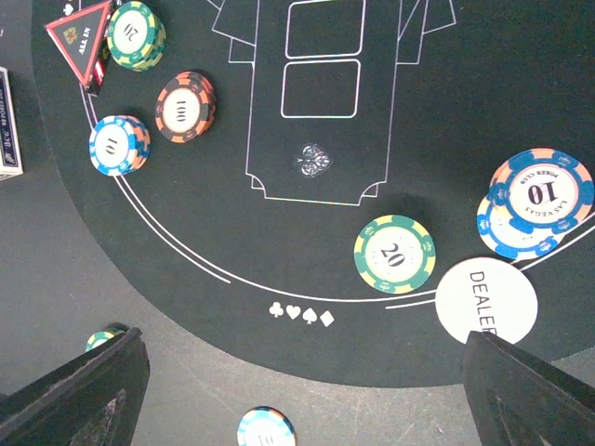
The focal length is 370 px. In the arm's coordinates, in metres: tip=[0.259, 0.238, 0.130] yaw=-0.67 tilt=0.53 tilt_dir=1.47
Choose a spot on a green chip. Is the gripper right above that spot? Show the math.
Green chip: at (393, 250)
Where the gripper would land: (366, 279)
Gap right in the image ≈ 0.017 m
Gap up in the image ≈ 0.019 m
Image right, in the arm's axes = (cos(yaw), sin(yaw)) = (cos(-0.67), sin(-0.67)) = (0.784, -0.621)
Image up, in the arm's axes = (-sin(yaw), cos(yaw)) = (0.621, 0.784)
Move = gap right · image right + gap up · image up = 0.017 · (0.784, -0.621) + 0.019 · (0.621, 0.784) = (0.025, 0.004) m
Goal = tip + move = (0.259, 0.238) + (0.025, 0.004) = (0.284, 0.242) m
Length of the move = √(0.025² + 0.004²) = 0.025 m
Lined up (within 0.02 m)? 0.025 ≥ 0.02, so no
